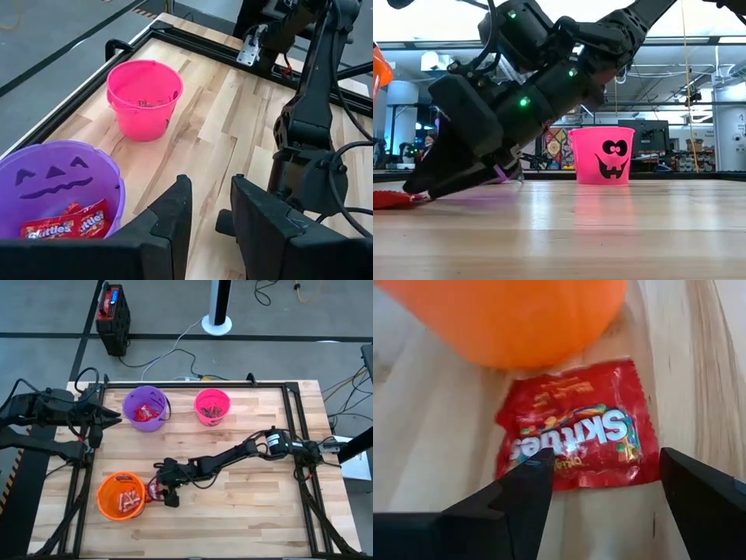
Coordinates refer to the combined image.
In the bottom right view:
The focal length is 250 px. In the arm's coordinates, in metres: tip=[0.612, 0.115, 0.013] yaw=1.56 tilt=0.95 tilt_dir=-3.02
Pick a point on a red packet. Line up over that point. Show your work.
Red packet: pixel (575, 439)
Going straight down, the gripper lands at: (613, 461)
Offset right in the image ≈ -0.016 m
Offset up in the image ≈ 0.010 m
Image right, in the arm's axes = (cos(yaw), sin(yaw)) = (cos(1.56), sin(1.56)) = (0.011, 1.000)
Image up, in the arm's axes = (-sin(yaw), cos(yaw)) = (-1.000, 0.011)
Move = offset right × image right + offset up × image up = -0.016 × (0.011, 1.000) + 0.010 × (-1.000, 0.011) = (-0.010, -0.016) m
New position = tip + move = (0.612, 0.115) + (-0.010, -0.016) = (0.602, 0.099) m
Length of the move = √((-0.010)² + (-0.016)²) = 0.019 m
Lined up before moving (within 0.02 m)? 0.019 < 0.02, so yes
